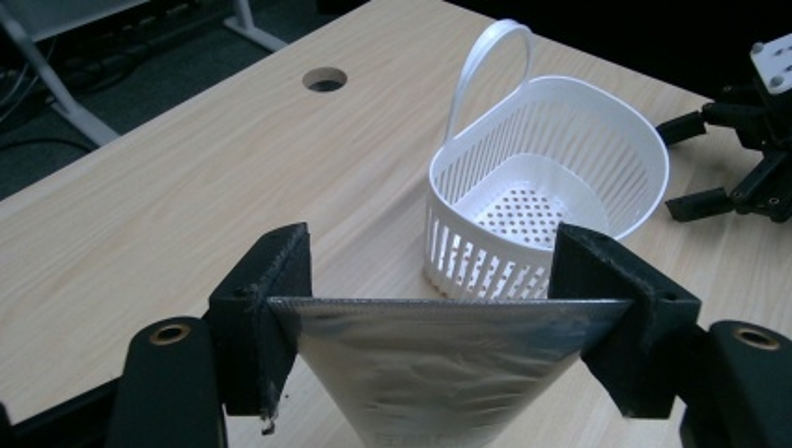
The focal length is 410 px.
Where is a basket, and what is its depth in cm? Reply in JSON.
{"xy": [557, 159], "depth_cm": 33.2}
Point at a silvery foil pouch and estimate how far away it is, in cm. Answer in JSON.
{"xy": [432, 368], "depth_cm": 7.3}
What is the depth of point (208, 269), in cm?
30.1
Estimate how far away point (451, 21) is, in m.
0.535
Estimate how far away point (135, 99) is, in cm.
145.4
